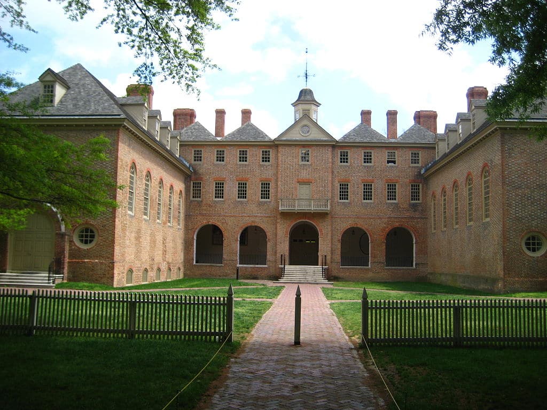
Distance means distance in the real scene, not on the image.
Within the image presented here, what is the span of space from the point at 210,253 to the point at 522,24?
107ft

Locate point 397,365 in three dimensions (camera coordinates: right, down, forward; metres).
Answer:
(2.10, 2.72, 8.96)

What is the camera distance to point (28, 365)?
8.23m

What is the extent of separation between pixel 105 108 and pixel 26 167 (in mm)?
12682

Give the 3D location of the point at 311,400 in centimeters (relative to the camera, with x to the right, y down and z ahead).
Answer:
(50, 257, 696)

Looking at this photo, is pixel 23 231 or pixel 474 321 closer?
pixel 474 321

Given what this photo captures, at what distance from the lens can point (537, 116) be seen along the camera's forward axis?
74.1ft

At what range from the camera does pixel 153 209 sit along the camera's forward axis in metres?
29.1

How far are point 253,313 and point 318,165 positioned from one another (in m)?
23.0

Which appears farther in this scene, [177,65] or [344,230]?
[344,230]

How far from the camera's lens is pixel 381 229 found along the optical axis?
3700 cm

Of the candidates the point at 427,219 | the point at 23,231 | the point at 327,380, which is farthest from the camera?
the point at 427,219

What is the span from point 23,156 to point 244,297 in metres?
11.0

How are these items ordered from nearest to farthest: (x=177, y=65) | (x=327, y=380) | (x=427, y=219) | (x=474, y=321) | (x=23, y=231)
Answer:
(x=327, y=380) → (x=474, y=321) → (x=177, y=65) → (x=23, y=231) → (x=427, y=219)

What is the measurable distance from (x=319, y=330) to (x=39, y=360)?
21.2 ft

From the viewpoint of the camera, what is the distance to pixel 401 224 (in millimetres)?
36844

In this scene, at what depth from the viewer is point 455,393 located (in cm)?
739

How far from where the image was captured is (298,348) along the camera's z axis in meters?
10.4

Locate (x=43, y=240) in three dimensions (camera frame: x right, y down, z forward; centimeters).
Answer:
(-1044, 161, 2398)

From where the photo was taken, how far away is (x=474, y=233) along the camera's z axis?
86.4 feet

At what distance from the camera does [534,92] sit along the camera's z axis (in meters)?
12.0

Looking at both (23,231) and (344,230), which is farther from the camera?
(344,230)

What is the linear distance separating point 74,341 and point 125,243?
48.0 ft
